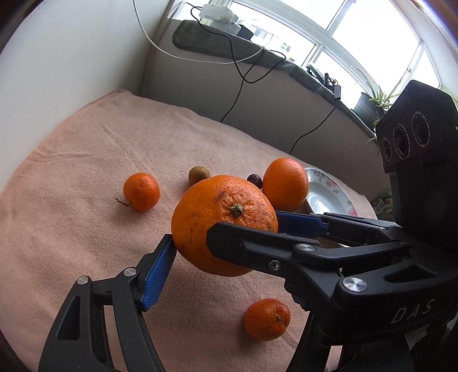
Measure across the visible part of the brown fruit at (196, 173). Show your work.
Actual size: about 2.4 cm
Edge pixels: (188, 178), (207, 169)
Apparent size = sqrt((207 - 188)^2 + (178 - 169)^2) = 21 px
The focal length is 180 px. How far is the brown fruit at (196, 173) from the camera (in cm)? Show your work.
Depth = focal length * actual size / apparent size = 180 * 2.4 / 21 = 20.6 cm
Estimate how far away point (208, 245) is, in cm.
8.8
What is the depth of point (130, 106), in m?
0.26
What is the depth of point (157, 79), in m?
0.39
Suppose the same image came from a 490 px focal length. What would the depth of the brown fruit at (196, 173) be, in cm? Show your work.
Depth = focal length * actual size / apparent size = 490 * 2.4 / 21 = 56.0 cm
